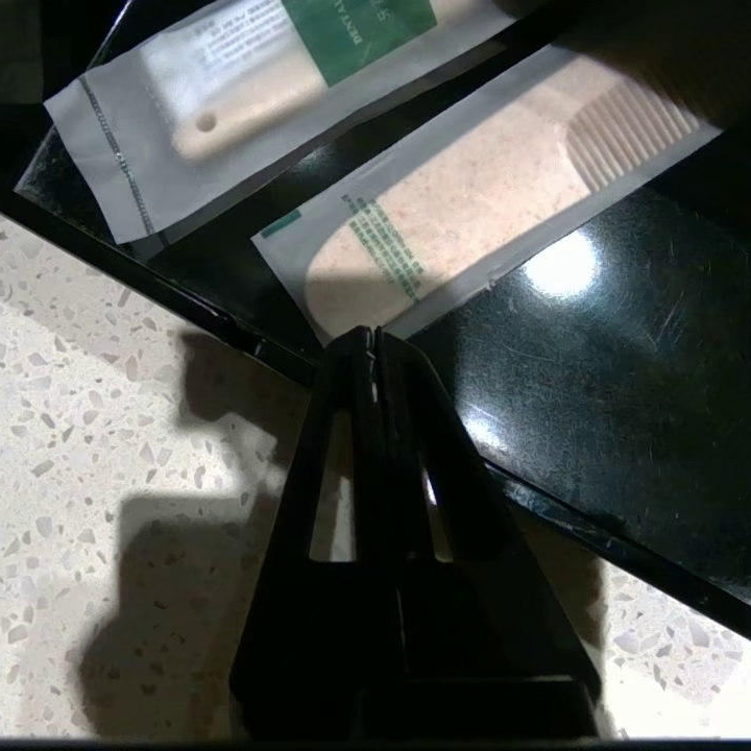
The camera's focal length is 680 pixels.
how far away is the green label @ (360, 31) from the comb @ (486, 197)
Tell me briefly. Just about 45 mm.
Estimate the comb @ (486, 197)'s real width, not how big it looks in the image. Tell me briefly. My estimate is 35 mm.
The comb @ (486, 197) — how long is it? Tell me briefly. I'd put the comb @ (486, 197) at 88 mm.
